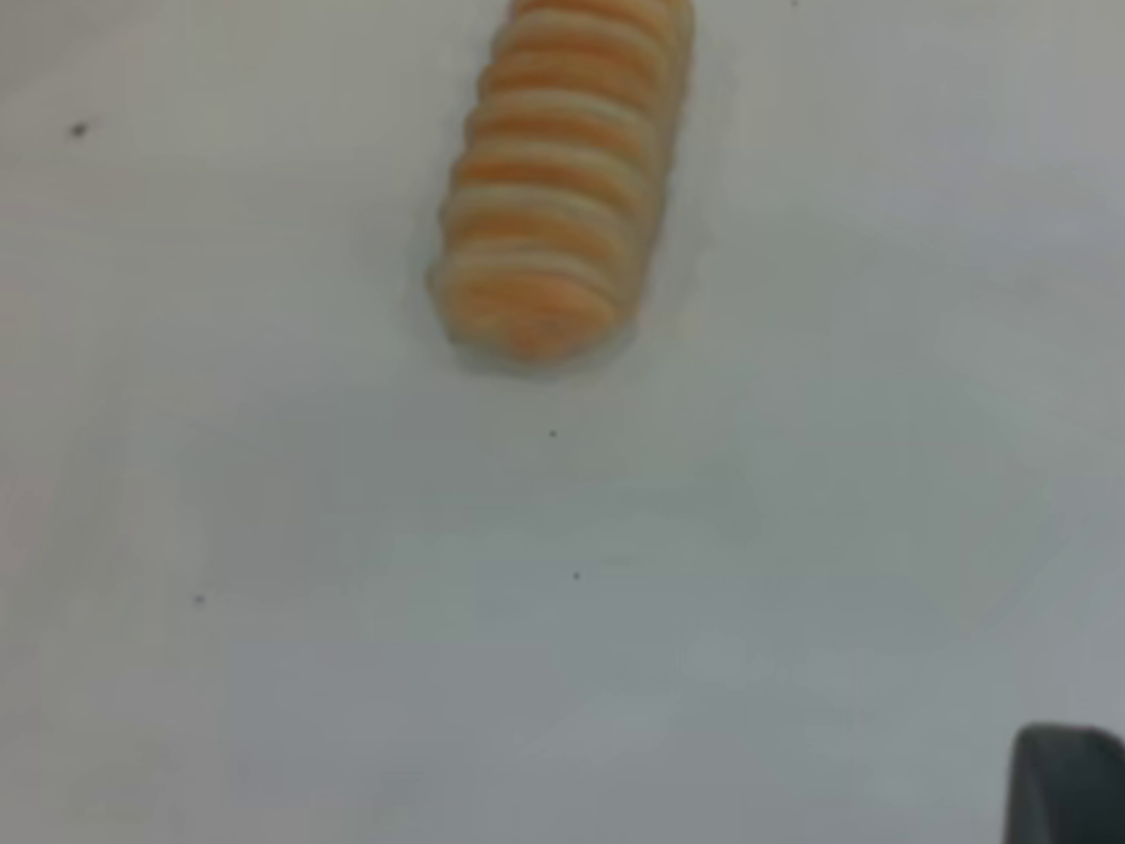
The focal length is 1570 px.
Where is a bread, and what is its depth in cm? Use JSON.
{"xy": [550, 218], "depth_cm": 44.7}
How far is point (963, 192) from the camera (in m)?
0.50
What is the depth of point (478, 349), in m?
0.48
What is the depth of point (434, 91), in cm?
51.8
